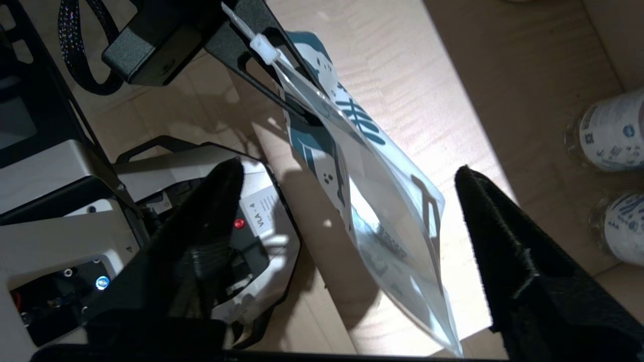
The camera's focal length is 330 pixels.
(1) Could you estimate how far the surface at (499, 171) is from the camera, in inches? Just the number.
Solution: 12.9
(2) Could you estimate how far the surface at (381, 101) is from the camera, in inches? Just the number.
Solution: 12.9
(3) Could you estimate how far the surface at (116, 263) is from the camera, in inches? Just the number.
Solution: 14.9
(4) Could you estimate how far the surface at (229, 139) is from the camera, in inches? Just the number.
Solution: 44.7
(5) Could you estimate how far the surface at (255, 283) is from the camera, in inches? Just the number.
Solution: 33.2
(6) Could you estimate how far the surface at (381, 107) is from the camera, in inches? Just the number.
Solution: 12.9
